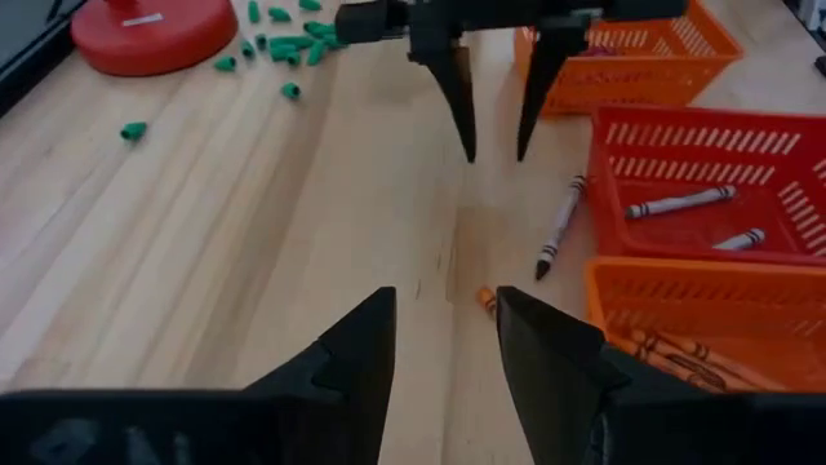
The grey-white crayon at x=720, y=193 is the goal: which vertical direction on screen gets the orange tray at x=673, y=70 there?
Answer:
down
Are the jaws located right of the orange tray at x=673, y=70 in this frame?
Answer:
nope
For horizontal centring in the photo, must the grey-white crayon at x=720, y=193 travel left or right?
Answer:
left
